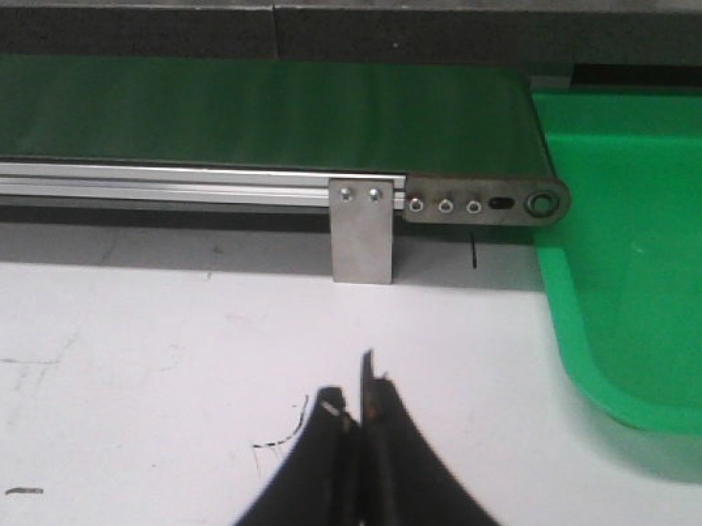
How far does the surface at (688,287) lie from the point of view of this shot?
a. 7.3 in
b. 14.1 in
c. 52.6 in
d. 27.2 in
b. 14.1 in
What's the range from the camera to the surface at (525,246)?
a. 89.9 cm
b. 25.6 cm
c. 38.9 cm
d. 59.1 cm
c. 38.9 cm
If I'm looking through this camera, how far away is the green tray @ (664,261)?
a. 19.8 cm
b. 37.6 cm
b. 37.6 cm
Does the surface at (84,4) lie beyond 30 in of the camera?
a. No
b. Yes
a. No
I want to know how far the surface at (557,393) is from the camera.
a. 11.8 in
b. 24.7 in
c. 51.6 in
a. 11.8 in
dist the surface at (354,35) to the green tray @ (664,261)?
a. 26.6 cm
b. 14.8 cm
a. 26.6 cm
